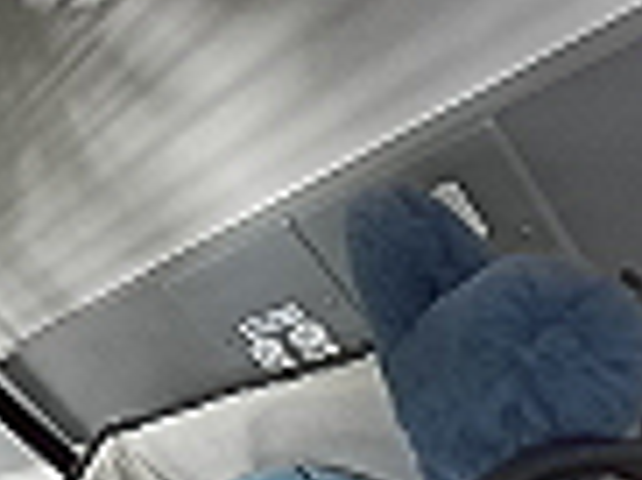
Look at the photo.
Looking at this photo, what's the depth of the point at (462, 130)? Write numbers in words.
Twenty-seven centimetres
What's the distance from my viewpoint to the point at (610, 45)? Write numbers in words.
Twenty-three centimetres
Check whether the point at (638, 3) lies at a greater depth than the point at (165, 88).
No
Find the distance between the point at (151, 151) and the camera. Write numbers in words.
Forty-two centimetres
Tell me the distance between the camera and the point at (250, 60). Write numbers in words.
Thirty-five centimetres
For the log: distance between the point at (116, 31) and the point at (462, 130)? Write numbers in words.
Twenty-two centimetres
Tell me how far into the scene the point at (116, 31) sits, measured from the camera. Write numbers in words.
Thirty-seven centimetres
